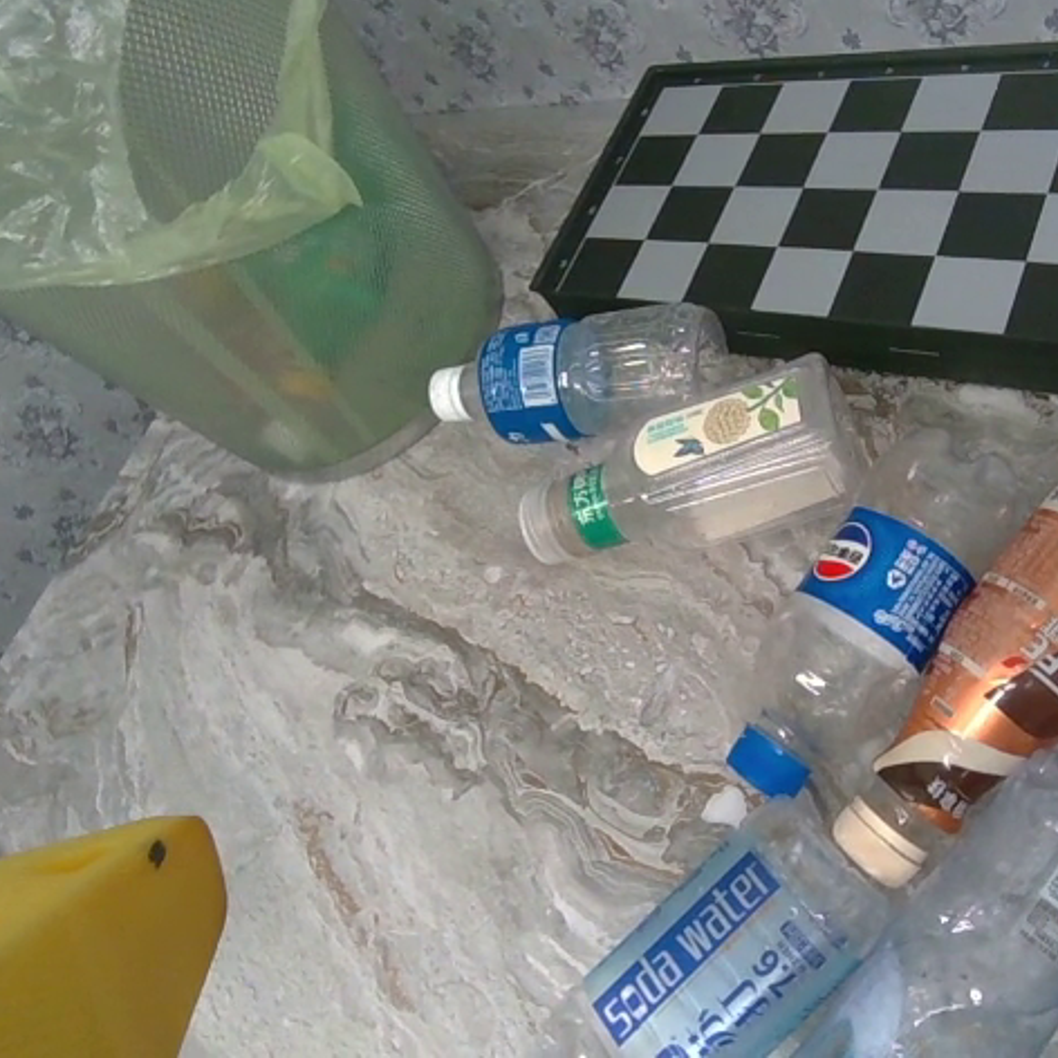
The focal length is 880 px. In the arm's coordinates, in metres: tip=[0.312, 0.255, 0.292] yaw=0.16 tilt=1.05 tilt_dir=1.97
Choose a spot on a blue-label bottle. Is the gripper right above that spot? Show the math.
Blue-label bottle: pixel (875, 599)
Spot straight below the gripper: (924, 988)
Offset right in the image ≈ 0.006 m (measured in the arm's xy plane; from this camera angle, the point appears left of the landing spot)
Offset up in the image ≈ 0.128 m
Image right, in the arm's axes = (cos(yaw), sin(yaw)) = (cos(0.16), sin(0.16)) = (0.987, 0.159)
Image up, in the arm's axes = (-sin(yaw), cos(yaw)) = (-0.159, 0.987)
Move = offset right × image right + offset up × image up = 0.006 × (0.987, 0.159) + 0.128 × (-0.159, 0.987) = (-0.014, 0.127) m
New position = tip + move = (0.312, 0.255) + (-0.014, 0.127) = (0.298, 0.382) m
Length of the move = √((-0.014)² + 0.127²) = 0.128 m
Lined up (within 0.02 m)? 0.128 ≥ 0.02, so no
